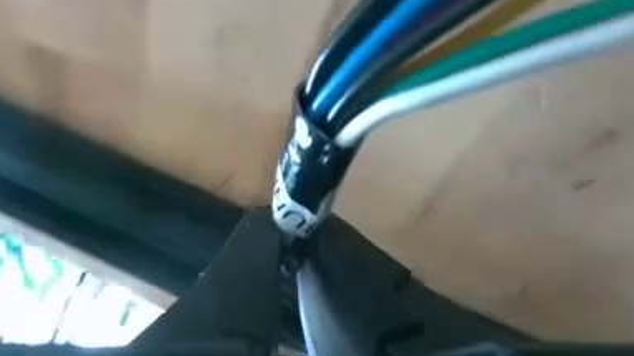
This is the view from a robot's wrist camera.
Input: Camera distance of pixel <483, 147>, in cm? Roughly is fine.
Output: About 15 cm
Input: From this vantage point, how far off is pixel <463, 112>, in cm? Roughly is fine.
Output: About 14 cm
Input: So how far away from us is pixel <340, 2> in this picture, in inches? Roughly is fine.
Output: About 5 in
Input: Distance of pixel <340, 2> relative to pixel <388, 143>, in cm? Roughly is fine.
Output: About 5 cm
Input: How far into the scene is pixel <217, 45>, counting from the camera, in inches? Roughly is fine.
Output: About 6 in
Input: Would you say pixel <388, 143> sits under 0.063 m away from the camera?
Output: No
